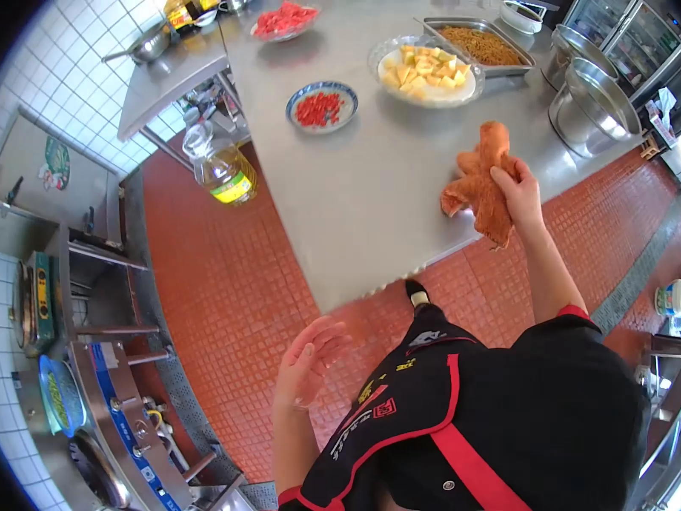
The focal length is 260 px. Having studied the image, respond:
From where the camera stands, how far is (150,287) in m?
1.483

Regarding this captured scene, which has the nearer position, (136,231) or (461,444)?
(461,444)

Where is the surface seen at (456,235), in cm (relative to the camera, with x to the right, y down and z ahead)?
(26.5, -4.8, 56.0)

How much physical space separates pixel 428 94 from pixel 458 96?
0.079 meters

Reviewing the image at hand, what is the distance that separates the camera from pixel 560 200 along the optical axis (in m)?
1.227

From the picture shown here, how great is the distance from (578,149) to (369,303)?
1.113 metres

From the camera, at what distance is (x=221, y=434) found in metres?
1.257

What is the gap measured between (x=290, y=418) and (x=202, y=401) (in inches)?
56.94

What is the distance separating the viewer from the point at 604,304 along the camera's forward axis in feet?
3.493

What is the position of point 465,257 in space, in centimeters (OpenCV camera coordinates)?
(64.5, 0.8, 126.3)

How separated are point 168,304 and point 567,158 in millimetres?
2125

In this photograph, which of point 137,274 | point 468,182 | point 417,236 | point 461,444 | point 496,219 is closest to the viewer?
point 461,444

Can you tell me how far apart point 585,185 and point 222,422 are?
299.4 cm

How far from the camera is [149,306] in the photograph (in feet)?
4.717

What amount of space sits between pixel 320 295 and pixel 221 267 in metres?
1.113

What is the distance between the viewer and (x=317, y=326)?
1.216 ft

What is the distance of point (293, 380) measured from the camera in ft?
1.083

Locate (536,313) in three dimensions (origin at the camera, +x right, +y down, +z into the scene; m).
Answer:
(0.304, 0.088, 0.321)

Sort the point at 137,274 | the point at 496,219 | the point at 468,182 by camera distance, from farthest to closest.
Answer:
the point at 137,274
the point at 468,182
the point at 496,219

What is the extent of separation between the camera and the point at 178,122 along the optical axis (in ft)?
6.728

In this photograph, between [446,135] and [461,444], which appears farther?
[446,135]

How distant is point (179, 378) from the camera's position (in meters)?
1.341
